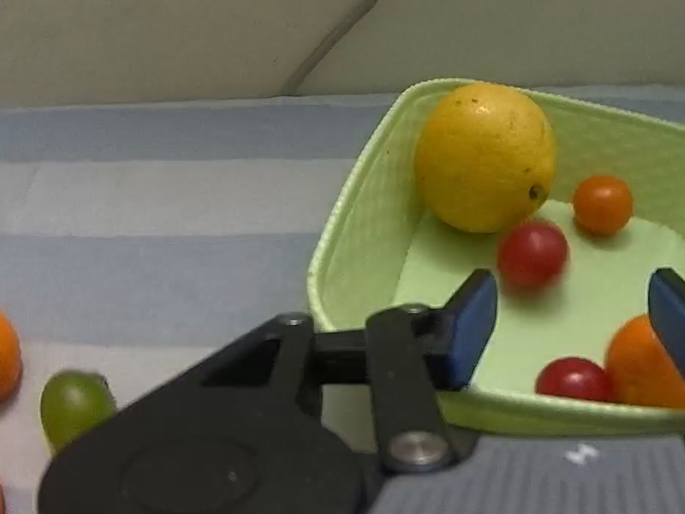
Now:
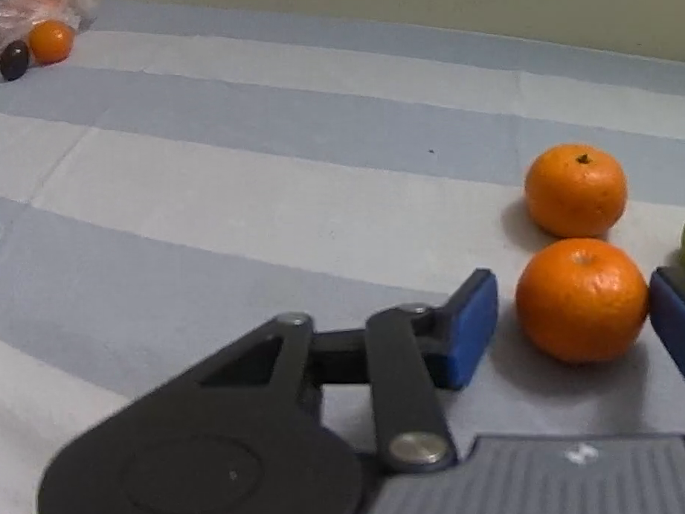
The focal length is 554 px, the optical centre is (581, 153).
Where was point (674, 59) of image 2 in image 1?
[241, 94]
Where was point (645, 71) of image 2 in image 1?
[180, 127]
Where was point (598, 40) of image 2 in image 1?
[153, 91]
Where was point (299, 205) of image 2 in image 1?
out of view
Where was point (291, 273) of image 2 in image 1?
out of view
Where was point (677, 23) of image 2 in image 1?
[230, 55]
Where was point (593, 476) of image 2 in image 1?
on the gripper
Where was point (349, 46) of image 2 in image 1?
out of view
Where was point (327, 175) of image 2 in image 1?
out of view
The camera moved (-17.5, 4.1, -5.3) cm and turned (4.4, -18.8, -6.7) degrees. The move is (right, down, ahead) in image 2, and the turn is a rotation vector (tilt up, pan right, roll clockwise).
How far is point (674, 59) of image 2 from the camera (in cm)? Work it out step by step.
In image 1: (241, 94)
Lens distortion: too large to triangulate
Depth: about 41.5 cm
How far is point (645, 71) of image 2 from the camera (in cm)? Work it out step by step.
In image 1: (180, 127)
Lens distortion: too large to triangulate
Depth: about 36.8 cm
